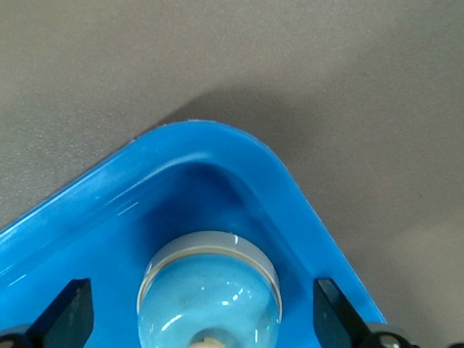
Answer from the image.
Q: Estimate the distance from the fingertips to the blue bell at (208, 303). Roughly is fine. Say it as you would aloud.
A: Two centimetres.
